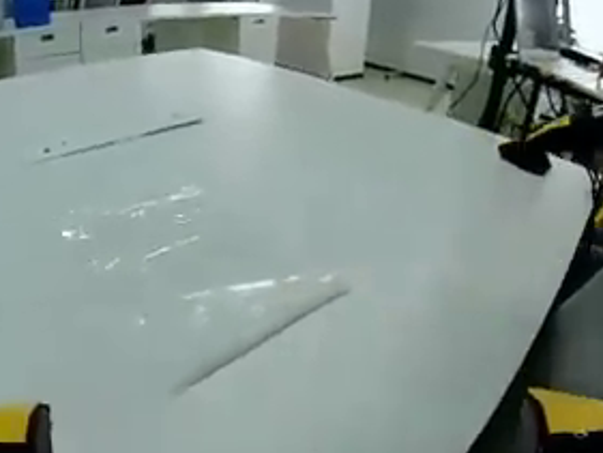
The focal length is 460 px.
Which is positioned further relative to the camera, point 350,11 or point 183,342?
point 350,11

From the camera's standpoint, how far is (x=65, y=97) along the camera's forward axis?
800mm

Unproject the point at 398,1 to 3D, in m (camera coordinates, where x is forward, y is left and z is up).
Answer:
(4.701, -1.144, 2.574)

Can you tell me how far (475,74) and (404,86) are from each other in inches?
100.54

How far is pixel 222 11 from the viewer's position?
119.62 inches

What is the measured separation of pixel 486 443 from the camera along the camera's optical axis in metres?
0.275

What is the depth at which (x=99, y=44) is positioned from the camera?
2.280 metres

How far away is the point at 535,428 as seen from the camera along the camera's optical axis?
8.6 centimetres

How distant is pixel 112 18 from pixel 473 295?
8.646 feet

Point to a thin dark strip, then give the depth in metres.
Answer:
[153,132], 0.665 metres

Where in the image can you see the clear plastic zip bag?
(204, 262)

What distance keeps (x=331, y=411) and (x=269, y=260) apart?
0.555 feet

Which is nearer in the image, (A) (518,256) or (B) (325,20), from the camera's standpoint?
(A) (518,256)

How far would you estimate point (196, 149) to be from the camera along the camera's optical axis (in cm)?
61.9

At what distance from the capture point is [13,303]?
0.310m

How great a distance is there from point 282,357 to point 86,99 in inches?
28.16

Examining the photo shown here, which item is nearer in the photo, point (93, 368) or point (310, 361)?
point (93, 368)

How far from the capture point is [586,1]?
10.758ft

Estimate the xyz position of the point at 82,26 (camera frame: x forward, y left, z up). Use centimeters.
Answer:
(215.4, 122.4, 110.6)
